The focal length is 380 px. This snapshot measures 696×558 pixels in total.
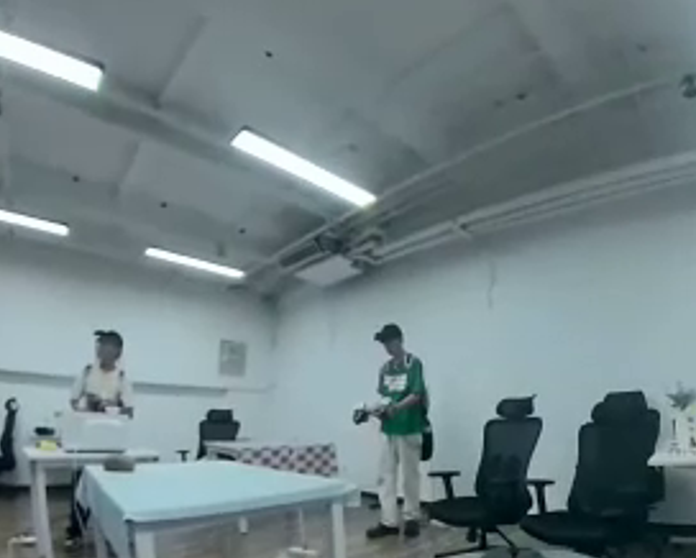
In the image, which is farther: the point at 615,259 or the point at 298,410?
the point at 298,410

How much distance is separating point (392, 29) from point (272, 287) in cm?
460.9

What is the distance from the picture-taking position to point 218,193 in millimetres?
4674

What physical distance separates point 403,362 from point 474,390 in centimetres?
88.5

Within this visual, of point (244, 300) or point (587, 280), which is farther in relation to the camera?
point (244, 300)

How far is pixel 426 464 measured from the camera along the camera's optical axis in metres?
3.68

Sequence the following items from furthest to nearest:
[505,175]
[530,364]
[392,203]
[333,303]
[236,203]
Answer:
[333,303] → [236,203] → [392,203] → [505,175] → [530,364]

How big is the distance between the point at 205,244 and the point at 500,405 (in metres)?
4.60

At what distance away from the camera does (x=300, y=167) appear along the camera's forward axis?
3105 mm

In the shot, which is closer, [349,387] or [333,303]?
[349,387]

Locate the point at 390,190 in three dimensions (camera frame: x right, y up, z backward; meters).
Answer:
(0.358, 0.809, -3.626)

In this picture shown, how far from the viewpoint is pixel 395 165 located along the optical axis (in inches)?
166.53

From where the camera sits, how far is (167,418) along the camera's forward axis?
17.638 ft

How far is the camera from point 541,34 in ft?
8.34

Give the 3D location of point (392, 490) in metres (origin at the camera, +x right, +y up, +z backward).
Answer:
(0.277, -1.750, -2.957)

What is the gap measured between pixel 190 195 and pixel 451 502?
4.28 m

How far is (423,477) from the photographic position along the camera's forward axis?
145.89 inches

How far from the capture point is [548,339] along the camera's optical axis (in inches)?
119.10

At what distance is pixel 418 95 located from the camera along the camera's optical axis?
3380mm

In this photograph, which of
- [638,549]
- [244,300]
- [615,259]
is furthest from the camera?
[244,300]

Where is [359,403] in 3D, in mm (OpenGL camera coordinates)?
(88, -1513, -4720)

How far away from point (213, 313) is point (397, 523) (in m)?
4.32

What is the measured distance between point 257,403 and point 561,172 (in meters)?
5.39
